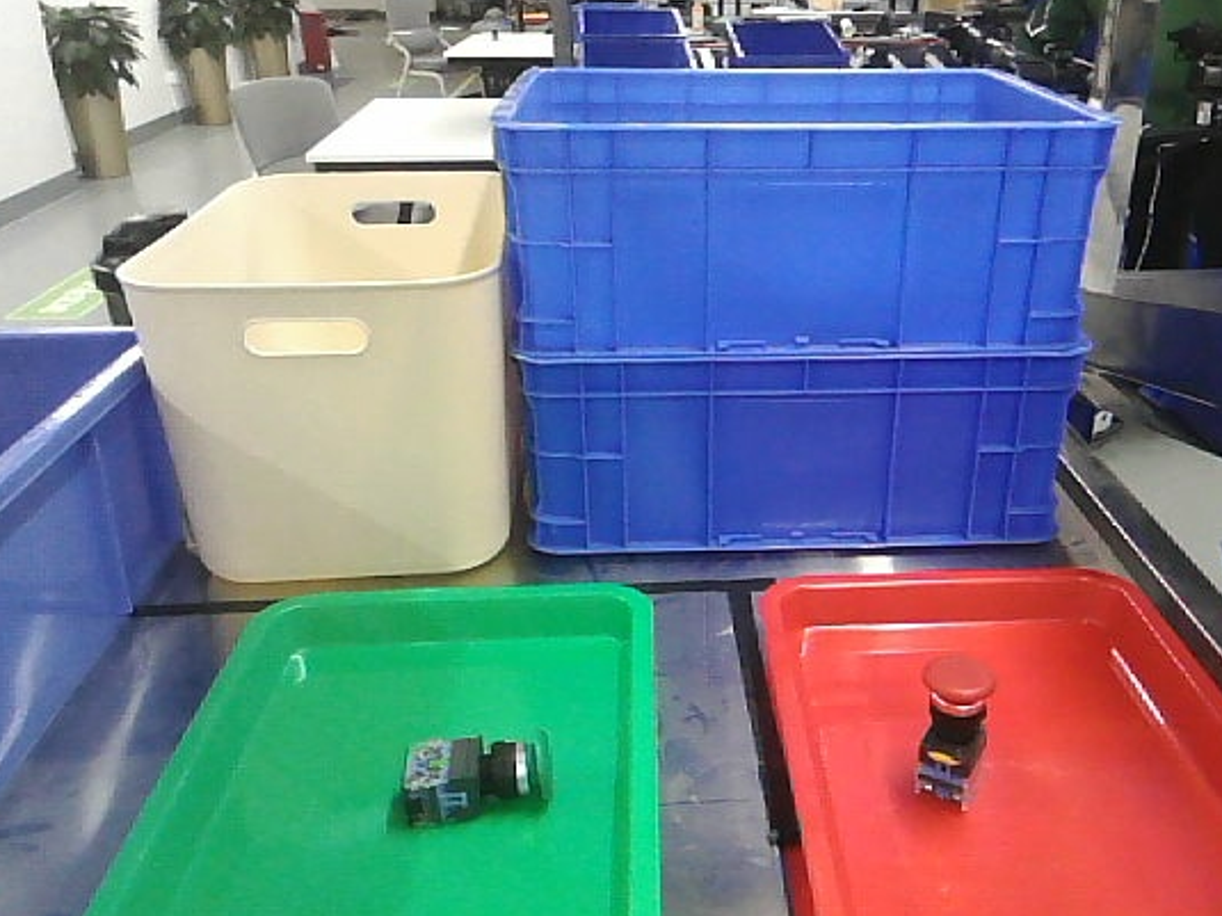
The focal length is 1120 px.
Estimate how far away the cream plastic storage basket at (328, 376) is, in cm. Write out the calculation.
Edges: (149, 380), (507, 373)
True span ≈ 24.2 cm
Apparent span = √((507 - 149)² + (380 - 373)²) = 358 px
Distance from the camera = focal length × true span / apparent span = 1120 × 24.2 / 358 = 75.7 cm
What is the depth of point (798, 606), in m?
0.772
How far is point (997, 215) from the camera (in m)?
0.777
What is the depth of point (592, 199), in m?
0.757
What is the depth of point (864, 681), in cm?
72.5
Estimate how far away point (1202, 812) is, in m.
0.619
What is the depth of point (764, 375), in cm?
81.8
